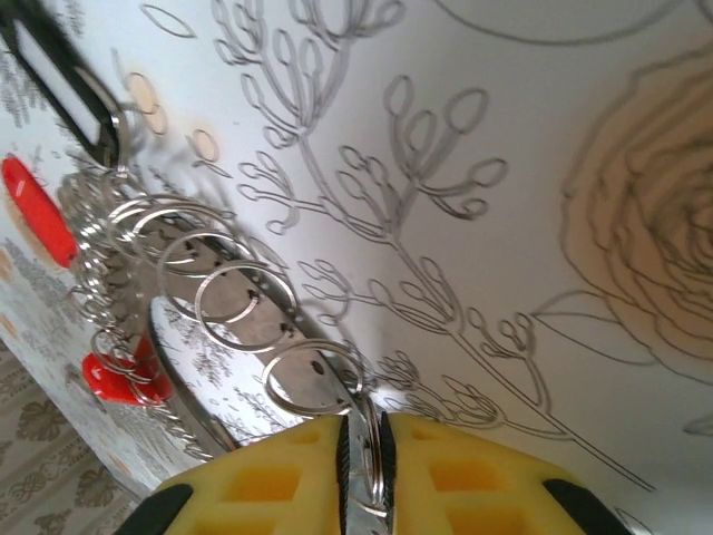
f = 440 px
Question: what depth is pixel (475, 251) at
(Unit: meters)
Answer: around 0.065 m

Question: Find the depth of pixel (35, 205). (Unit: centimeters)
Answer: around 16.8 cm

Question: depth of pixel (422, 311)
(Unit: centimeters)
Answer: around 7.8 cm

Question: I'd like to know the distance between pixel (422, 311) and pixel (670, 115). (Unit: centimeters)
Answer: around 4.6 cm

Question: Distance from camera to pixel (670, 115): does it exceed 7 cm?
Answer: no

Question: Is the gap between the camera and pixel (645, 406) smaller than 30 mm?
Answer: no

